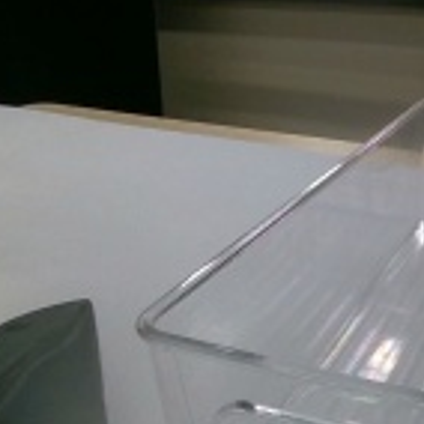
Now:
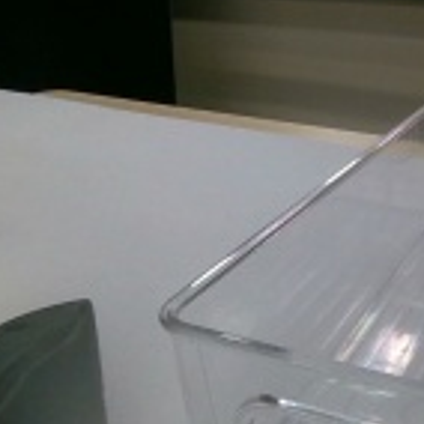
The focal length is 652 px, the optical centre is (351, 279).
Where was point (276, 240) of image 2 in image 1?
[254, 248]
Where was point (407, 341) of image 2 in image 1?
[389, 347]
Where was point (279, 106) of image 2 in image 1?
[266, 115]
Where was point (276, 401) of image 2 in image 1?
[252, 407]
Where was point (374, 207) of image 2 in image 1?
[354, 215]
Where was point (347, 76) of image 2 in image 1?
[334, 84]
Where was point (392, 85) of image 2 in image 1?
[378, 93]
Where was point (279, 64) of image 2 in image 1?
[265, 73]
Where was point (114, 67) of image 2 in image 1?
[101, 79]
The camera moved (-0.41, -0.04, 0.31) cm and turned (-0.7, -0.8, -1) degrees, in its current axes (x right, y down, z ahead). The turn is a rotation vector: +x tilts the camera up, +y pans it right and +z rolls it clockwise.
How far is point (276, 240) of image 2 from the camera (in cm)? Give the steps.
Match in image 1: (254, 248)
Lens distortion: small
With the camera's turn undone = (254, 248) rotated by (0.7, 0.8, 1) degrees = (264, 238)
Shift in x = 264 - 276 = -12 px
Pixels from centre = 264 - 351 = -87 px
Depth = (focal length * move right - pixels from centre * move ahead) / shift = (652 * (-0.41) - (-87) * 0.31) / (-12) = (-267.32 - (-26.97)) / (-12) = -240.35 / (-12) = 20.0 cm
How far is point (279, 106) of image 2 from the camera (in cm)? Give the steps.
Match in image 1: (266, 115)
Lens distortion: small
With the camera's turn undone = (266, 115) rotated by (0.7, 0.8, 1) degrees = (278, 105)
Shift in x = 278 - 279 = -1 px, too small to triangulate
Depth ≈ 172.5 cm
